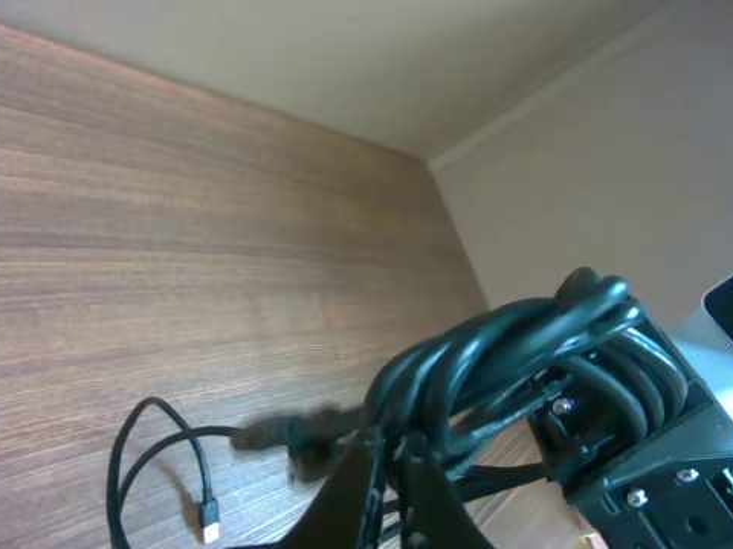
Query: Which is at a greater distance from the camera, the spot at (x=581, y=136) or the spot at (x=432, y=43)? Reply in plain English.
Result: The spot at (x=581, y=136).
Query: What distance is the spot at (x=483, y=163) from the camera at? Roughly is fine. Reply in plain English.
Result: That's 100 centimeters.
Query: In this picture, how far from the camera is the spot at (x=710, y=96)? Roughly is fine. Reply in plain English.
Result: Estimated at 77 centimeters.
Query: i need the depth for the spot at (x=246, y=494)
Roughly is fine. Reply in plain English.
Result: That's 45 centimeters.
Query: how much further back is the spot at (x=313, y=75) compared to the spot at (x=141, y=211)
Roughly is fine. Reply in plain English.
Result: 20 centimeters.
Query: What is the distance between the spot at (x=710, y=96) and the spot at (x=581, y=136), measured point to point? Roughly is fine. Reply in plain English.
Result: 21 centimeters
